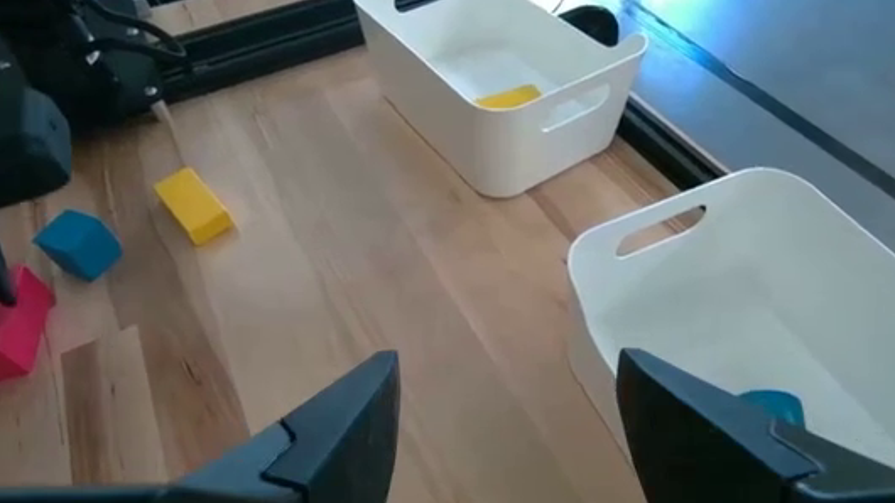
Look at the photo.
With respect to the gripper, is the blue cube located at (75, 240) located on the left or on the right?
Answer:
left
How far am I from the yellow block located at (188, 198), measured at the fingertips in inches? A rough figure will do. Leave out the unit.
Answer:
14
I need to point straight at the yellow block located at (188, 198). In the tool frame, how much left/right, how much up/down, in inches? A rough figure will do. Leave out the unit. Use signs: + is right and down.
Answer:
-8, 1
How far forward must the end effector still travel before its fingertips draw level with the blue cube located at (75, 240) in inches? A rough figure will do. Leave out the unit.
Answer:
9
